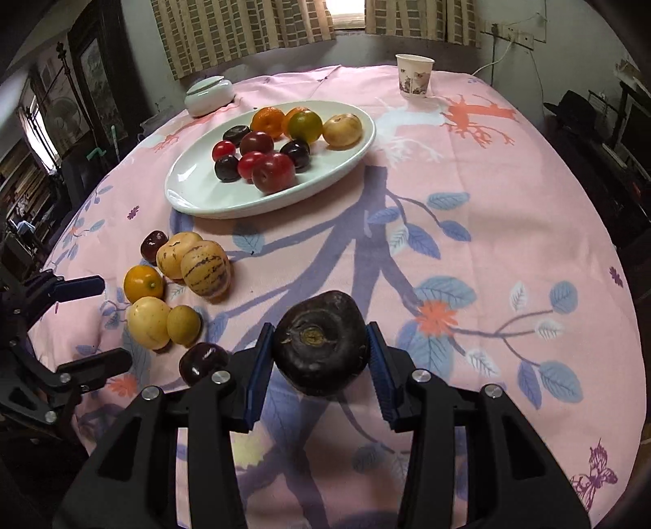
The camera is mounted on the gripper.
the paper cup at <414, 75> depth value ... 330 mm
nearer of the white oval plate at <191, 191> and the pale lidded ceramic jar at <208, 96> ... the white oval plate
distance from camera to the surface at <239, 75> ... 991 mm
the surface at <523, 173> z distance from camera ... 196 mm
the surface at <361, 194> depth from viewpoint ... 218 mm
